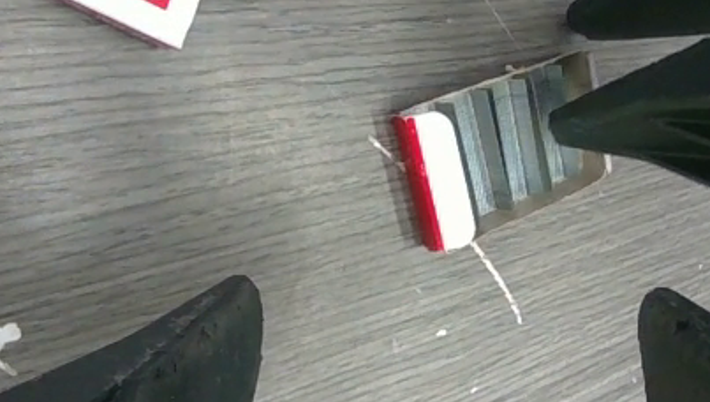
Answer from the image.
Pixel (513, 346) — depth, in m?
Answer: 0.233 metres.
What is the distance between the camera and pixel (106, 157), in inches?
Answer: 6.6 inches.
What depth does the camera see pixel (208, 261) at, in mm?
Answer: 182 millimetres.
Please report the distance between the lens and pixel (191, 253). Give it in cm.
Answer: 18.0 centimetres.
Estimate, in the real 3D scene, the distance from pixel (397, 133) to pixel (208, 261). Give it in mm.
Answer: 59 millimetres.
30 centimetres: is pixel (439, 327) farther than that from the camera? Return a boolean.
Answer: False
